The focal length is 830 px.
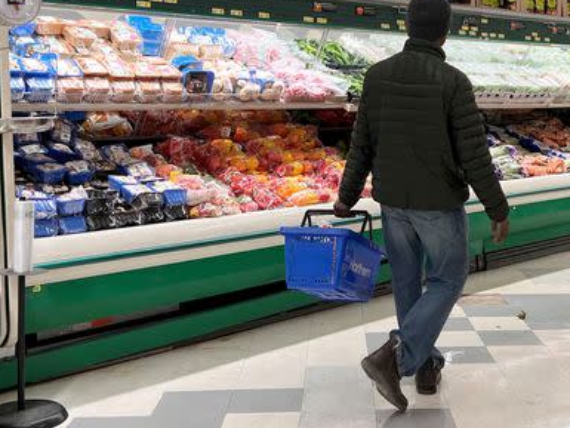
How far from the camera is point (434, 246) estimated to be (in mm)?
3483

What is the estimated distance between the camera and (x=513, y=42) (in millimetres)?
7033

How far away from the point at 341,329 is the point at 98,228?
1569 millimetres

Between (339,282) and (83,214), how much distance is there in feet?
4.44

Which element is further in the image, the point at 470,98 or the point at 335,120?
the point at 335,120

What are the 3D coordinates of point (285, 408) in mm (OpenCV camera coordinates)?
(6, 832, 3642)

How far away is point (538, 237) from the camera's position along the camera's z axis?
6770 mm

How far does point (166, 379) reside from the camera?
4.04 meters

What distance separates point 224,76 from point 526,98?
3.15m

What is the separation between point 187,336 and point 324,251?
134 centimetres

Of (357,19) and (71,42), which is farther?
(357,19)

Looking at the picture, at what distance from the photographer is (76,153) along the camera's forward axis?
4.50 meters

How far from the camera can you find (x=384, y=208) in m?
3.65

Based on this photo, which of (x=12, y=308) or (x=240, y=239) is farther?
(x=240, y=239)

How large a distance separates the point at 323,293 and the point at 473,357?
1.13 metres

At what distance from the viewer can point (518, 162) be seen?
6.62 m

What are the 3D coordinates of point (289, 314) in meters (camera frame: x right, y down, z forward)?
(0.03, 0.61, 5.11)

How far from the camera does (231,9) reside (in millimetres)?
4962

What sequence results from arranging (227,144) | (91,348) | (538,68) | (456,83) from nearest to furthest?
(456,83) < (91,348) < (227,144) < (538,68)

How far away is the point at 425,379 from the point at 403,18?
10.5 ft

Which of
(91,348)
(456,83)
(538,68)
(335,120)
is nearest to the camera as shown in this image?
(456,83)

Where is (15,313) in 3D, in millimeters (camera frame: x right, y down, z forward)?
(-1148, 420, 3729)

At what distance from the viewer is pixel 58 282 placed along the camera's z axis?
3880mm
